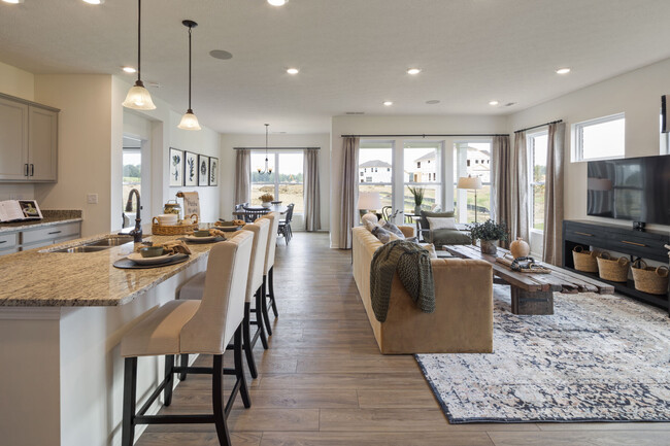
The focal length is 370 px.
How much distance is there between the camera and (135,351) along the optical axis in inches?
62.3

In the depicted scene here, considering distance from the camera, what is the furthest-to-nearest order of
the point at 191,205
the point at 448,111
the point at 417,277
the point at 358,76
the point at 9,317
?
1. the point at 448,111
2. the point at 358,76
3. the point at 191,205
4. the point at 417,277
5. the point at 9,317

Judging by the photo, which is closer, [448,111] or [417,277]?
[417,277]

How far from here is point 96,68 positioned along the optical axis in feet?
14.8

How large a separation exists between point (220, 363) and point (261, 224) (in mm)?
977

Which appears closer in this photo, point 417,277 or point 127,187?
point 417,277

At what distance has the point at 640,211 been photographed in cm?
433

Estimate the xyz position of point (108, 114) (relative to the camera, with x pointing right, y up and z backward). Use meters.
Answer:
(-2.91, 1.39, -4.77)

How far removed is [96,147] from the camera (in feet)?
15.6

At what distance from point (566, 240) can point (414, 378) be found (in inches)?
159

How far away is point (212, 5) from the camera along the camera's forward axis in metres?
3.02

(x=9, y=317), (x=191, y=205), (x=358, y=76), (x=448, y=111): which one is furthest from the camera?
(x=448, y=111)

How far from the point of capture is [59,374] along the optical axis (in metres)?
1.33

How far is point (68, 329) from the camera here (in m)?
1.37

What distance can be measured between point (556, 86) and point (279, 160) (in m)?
7.05

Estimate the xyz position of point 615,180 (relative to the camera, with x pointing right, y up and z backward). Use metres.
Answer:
(3.57, 0.54, -4.72)

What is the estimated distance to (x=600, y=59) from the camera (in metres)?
4.26

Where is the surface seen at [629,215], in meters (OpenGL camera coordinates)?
(3.57, 0.09, -4.50)

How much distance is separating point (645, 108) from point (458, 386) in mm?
4346

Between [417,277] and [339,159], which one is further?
[339,159]

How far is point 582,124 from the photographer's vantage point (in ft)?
18.2

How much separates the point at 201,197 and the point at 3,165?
493 cm

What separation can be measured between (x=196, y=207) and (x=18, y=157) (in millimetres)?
2024
